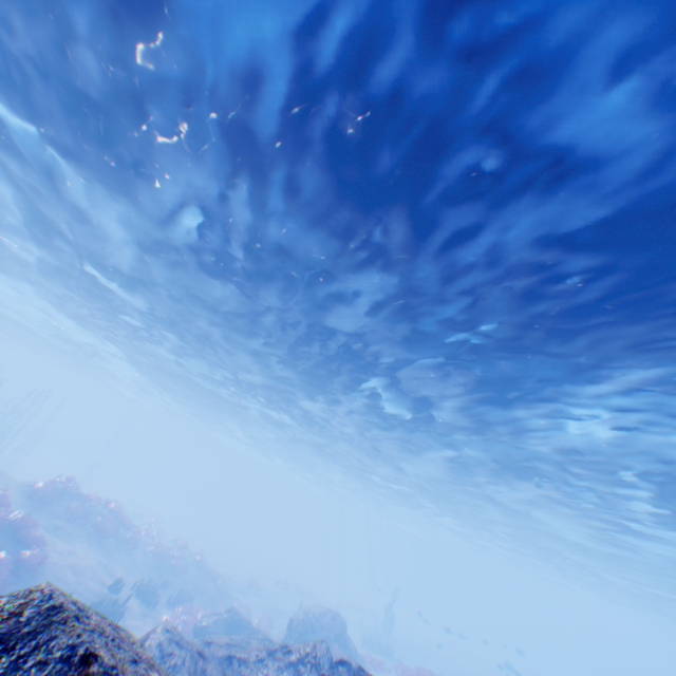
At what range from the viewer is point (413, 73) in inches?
218

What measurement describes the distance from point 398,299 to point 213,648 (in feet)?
33.0

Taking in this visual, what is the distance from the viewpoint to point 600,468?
48.9 ft

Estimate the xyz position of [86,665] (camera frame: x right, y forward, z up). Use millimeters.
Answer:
(-1089, 1461, -1418)

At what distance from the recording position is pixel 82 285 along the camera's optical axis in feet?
64.6

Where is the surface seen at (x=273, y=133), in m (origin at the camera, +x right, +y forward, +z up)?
(-1.41, 7.34, 4.44)

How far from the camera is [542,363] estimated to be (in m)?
10.4

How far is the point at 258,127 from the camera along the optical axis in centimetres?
734

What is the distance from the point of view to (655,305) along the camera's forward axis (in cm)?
741

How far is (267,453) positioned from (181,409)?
47.2 feet

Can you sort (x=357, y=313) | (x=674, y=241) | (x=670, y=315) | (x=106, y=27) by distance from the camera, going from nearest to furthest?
1. (x=674, y=241)
2. (x=106, y=27)
3. (x=670, y=315)
4. (x=357, y=313)

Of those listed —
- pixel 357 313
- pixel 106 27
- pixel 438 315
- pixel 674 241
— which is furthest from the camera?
pixel 357 313

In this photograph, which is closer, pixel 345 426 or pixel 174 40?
pixel 174 40

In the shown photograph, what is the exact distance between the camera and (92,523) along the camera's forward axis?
20453 mm

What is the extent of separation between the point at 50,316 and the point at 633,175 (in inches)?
1486

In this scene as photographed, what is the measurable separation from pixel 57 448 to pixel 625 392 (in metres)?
100

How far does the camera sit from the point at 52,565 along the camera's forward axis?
49.2 ft

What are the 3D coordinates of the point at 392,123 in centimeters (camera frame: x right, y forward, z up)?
(101, 628, 399)

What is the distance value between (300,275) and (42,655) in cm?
1035

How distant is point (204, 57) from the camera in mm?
6539

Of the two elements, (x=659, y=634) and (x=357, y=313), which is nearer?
(x=357, y=313)

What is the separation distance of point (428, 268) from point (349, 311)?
3682mm
